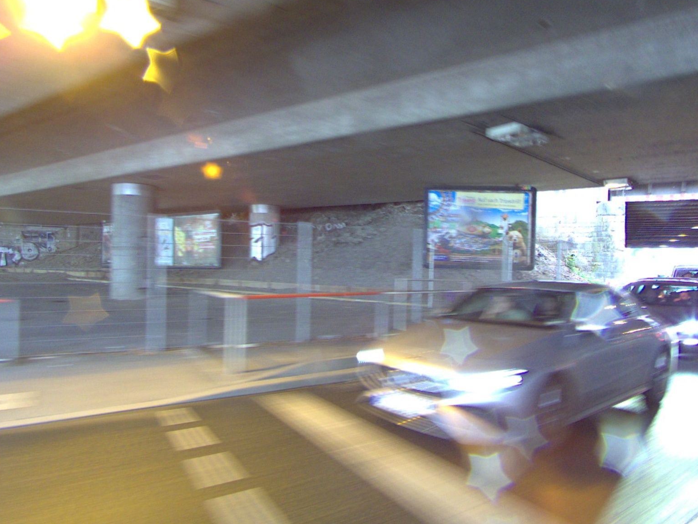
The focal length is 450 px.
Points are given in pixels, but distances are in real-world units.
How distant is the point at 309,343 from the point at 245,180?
31.6 feet

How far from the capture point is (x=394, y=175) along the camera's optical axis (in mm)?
15197

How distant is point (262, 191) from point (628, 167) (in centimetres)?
1286

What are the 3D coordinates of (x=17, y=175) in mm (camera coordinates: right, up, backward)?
(-14491, 3639, -18793)

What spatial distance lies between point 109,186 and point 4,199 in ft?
30.1

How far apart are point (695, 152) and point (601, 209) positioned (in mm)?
9351

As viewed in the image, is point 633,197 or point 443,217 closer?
point 443,217

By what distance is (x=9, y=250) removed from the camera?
35373 millimetres

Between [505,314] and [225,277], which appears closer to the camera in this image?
[505,314]

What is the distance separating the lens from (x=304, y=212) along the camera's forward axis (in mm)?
27995

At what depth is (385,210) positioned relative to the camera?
79.2 feet

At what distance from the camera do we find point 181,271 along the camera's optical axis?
24.1m

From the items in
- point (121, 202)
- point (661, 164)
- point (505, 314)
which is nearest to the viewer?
point (505, 314)

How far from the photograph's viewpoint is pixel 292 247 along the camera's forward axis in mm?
23424

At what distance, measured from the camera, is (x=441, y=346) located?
4103 mm

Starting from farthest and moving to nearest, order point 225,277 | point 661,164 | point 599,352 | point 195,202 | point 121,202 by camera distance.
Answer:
point 195,202, point 225,277, point 121,202, point 661,164, point 599,352

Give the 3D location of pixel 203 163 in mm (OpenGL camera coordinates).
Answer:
(-4380, 2831, -13251)

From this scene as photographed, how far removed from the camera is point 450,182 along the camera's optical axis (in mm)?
16474

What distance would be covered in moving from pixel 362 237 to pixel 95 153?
466 inches

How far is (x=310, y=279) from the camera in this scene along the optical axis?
18590mm

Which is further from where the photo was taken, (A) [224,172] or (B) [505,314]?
(A) [224,172]

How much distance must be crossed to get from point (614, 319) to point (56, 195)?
22.7m

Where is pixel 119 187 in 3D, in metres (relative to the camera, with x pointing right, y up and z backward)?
(-8.64, 2.71, -16.38)
